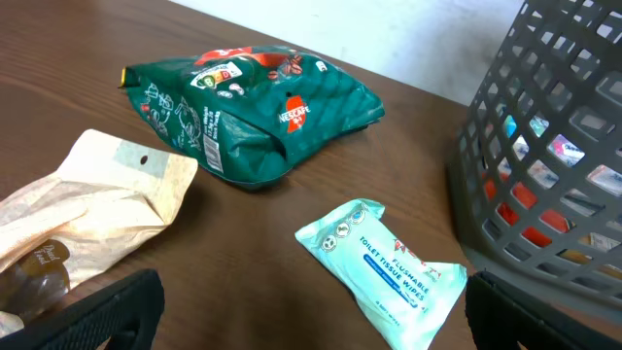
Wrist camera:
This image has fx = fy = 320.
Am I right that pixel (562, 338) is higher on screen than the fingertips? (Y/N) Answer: N.
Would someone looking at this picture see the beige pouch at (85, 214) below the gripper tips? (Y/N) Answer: N.
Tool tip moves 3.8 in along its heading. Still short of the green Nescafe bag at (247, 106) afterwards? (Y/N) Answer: Y
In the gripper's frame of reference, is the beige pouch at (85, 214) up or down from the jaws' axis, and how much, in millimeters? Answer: You'd move 34 mm down.
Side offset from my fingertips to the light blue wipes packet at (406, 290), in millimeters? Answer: It's 66 mm to the right.
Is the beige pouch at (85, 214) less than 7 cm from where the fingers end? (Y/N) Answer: N
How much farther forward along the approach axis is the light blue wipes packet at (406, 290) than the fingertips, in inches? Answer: Roughly 3.6 in ahead of the tips.
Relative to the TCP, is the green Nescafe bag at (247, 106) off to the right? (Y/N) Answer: N
